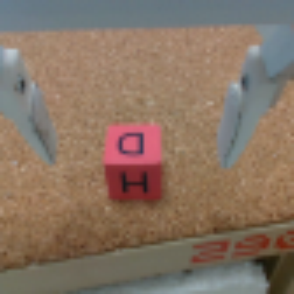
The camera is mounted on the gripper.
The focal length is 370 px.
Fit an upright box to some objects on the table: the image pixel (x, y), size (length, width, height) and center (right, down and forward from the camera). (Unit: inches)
- red letter cube: [131, 155], [1.4, 1.4, 1.4], [-0.3, 0.4, 9.5] in

